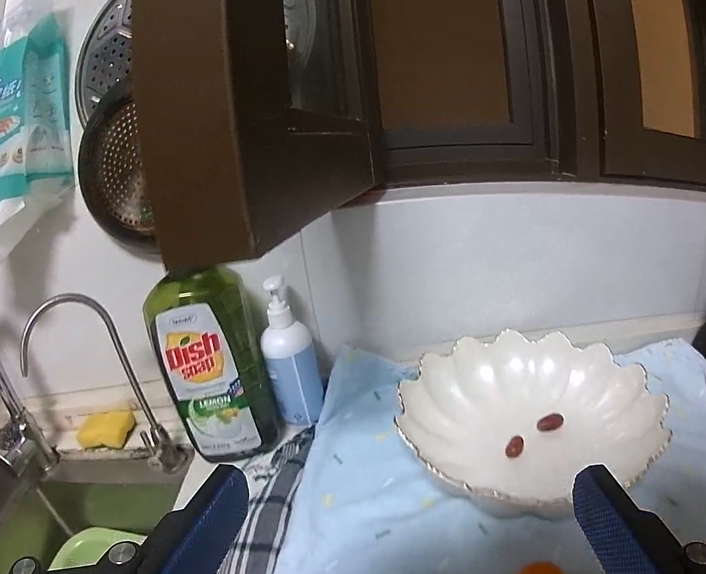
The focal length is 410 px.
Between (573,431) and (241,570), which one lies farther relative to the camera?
(573,431)

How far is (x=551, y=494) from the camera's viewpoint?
306 millimetres

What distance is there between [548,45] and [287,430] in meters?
0.67

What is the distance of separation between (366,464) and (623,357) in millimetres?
401

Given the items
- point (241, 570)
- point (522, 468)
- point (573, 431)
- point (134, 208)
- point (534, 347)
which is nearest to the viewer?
point (241, 570)

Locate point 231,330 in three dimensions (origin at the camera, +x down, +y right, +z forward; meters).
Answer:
(0.041, -0.124, 0.398)

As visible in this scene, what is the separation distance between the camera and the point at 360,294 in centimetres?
49.5

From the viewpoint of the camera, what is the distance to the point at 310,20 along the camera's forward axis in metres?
0.36

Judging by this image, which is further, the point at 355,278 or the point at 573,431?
the point at 355,278

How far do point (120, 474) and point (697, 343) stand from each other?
0.89 metres

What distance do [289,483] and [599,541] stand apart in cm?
36.0

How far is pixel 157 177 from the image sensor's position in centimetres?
17.9

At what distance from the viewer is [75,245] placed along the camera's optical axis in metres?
0.47

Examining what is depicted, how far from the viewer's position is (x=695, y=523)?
0.728 feet

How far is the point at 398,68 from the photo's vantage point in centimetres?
54.7

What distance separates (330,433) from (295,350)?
10.7 cm

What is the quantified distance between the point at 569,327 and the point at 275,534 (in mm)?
456

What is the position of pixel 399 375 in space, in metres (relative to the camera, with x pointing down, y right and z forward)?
(0.111, 0.058, 0.500)

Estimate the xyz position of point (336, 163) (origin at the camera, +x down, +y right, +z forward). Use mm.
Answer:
(-97, -14, 309)

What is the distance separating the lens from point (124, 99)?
372 mm

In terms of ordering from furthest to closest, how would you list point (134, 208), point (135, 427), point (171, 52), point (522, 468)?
point (135, 427) > point (134, 208) > point (522, 468) > point (171, 52)

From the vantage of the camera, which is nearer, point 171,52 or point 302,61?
point 171,52

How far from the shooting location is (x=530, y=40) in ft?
1.67
